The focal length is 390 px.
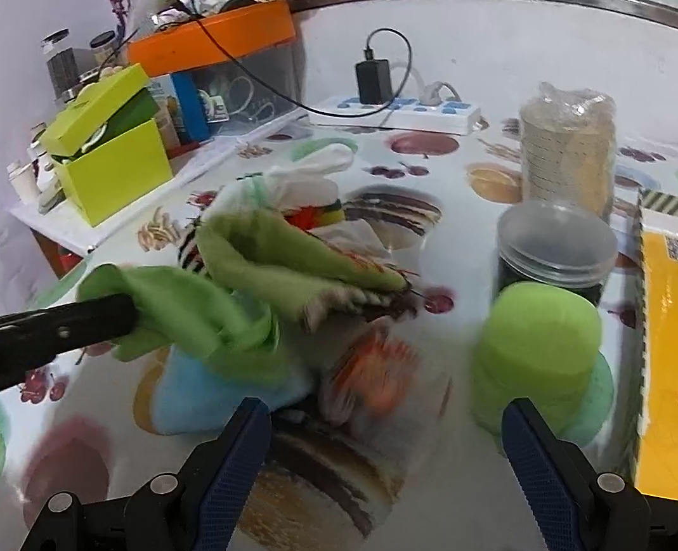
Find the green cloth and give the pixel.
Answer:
(208, 316)

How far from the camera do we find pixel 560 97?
186mm

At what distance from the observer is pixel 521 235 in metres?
0.190

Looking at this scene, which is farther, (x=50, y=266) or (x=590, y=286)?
(x=50, y=266)

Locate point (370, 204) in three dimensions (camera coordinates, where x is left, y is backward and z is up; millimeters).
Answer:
(-28, -352, 65)

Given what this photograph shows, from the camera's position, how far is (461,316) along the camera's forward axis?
9.03 inches

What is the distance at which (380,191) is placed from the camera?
368 mm

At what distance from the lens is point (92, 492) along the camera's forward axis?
16.8cm

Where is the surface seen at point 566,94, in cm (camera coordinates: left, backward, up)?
(-13.0, -18.5, 11.1)

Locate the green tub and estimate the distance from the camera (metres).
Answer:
(538, 360), 0.127 metres

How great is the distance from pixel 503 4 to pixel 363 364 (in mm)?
546

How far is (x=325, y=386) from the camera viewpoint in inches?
8.07

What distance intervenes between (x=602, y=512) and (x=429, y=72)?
2.099ft

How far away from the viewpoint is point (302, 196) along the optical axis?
0.280 m

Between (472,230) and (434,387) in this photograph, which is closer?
(434,387)

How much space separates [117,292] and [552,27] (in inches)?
23.43

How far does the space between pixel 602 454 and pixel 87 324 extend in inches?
9.47

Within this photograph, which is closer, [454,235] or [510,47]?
[454,235]

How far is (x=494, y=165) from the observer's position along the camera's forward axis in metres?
0.391
